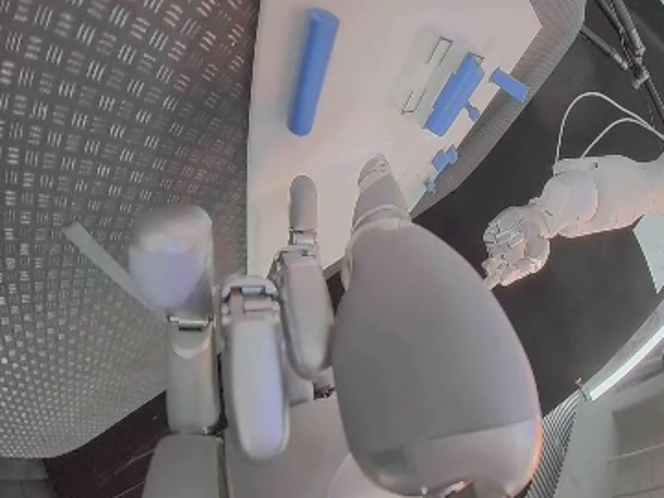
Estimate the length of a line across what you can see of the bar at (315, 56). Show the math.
Physical size ≈ 5.0 cm
Edges: (300, 135), (324, 12)
Apparent size = sqrt((324 - 300)^2 + (135 - 12)^2) = 125 px
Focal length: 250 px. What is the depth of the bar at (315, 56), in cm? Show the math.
Distance from the camera = focal length * physical size / apparent size = 250 * 5.0 / 125 = 10.0 cm
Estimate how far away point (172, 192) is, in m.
0.112
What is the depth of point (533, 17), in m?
0.205
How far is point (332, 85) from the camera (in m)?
0.129
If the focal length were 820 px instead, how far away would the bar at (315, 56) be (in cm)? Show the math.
Distance from the camera = focal length * physical size / apparent size = 820 * 5.0 / 125 = 32.8 cm
